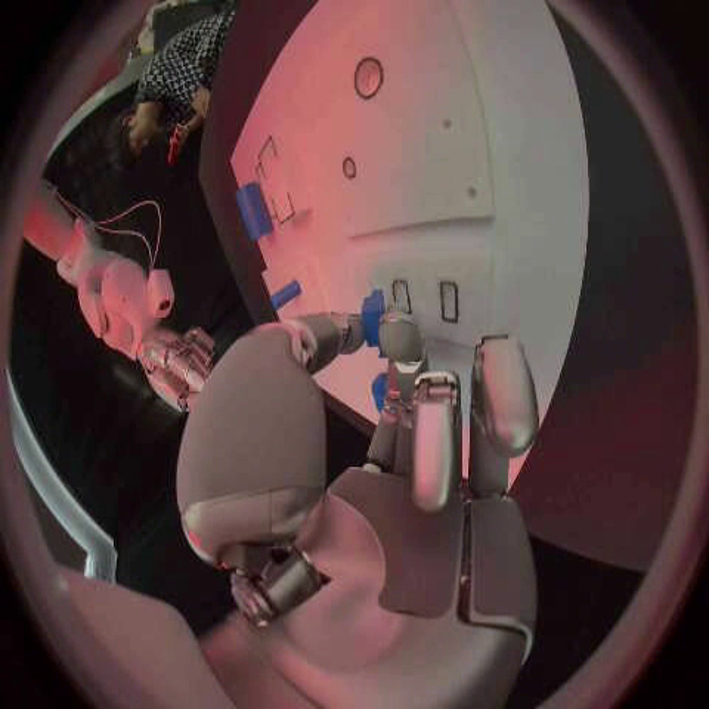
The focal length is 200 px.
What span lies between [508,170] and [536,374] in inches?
4.03

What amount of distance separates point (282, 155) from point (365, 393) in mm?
245

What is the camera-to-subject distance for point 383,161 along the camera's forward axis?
0.105 meters

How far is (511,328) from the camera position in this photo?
0.105 m

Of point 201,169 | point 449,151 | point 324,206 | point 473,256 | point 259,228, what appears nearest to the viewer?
point 449,151

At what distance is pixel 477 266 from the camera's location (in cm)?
10.3

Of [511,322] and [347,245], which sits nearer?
[511,322]

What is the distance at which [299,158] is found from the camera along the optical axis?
146mm

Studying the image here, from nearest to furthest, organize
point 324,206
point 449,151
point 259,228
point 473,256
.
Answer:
point 449,151, point 473,256, point 324,206, point 259,228

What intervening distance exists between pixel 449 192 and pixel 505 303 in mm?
61

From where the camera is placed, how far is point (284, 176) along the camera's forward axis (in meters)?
0.153

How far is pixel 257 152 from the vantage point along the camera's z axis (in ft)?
0.606

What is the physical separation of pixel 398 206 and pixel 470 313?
7.2 centimetres

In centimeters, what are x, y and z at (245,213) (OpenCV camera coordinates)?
(-14.5, -14.8, 21.4)

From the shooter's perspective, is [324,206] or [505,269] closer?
[505,269]

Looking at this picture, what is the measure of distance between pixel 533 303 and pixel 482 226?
4.6 centimetres

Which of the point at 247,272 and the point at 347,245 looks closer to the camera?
the point at 347,245

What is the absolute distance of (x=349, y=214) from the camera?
0.470 feet

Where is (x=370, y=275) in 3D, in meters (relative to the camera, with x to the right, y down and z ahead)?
(0.010, -0.054, 0.163)

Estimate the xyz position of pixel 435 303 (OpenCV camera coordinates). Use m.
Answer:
(0.053, -0.029, 0.132)

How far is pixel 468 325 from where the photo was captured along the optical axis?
122 millimetres

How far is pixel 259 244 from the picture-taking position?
11.71 inches

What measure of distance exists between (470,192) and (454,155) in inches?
0.71
